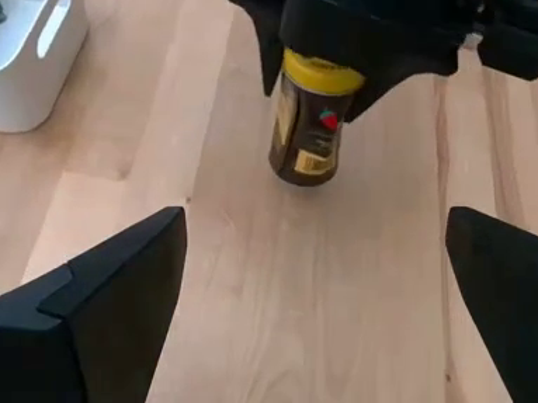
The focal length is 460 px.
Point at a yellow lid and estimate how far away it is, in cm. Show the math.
Pixel: (315, 76)
Edge pixels: (282, 66), (358, 88)
Size in the image = √((358 − 282)² + (88 − 66)²) = 79 px
Actual size ≈ 4.1 cm
Depth = focal length × actual size ÷ size in the image = 460 × 4.1 ÷ 79 = 23.9 cm
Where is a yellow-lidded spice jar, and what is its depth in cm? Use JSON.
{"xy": [309, 128], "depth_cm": 26.4}
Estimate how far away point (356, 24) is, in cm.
14.7
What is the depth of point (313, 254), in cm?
32.1
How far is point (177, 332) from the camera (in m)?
0.287
